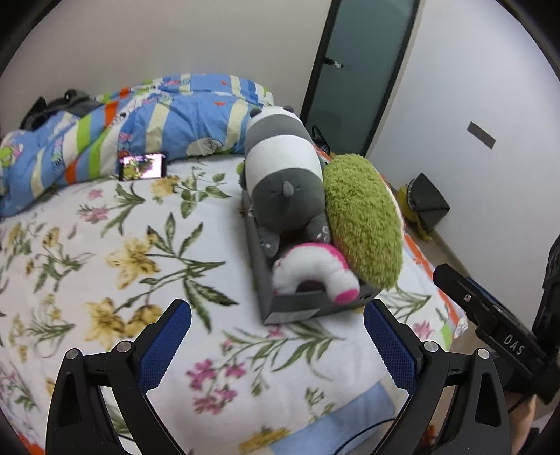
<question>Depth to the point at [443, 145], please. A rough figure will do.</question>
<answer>Approximately 1.24m</answer>
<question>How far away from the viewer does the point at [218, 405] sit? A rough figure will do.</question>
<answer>Approximately 0.23m</answer>
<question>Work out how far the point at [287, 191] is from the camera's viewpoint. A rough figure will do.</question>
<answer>Approximately 0.26m</answer>
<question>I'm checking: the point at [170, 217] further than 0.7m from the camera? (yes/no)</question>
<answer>No</answer>
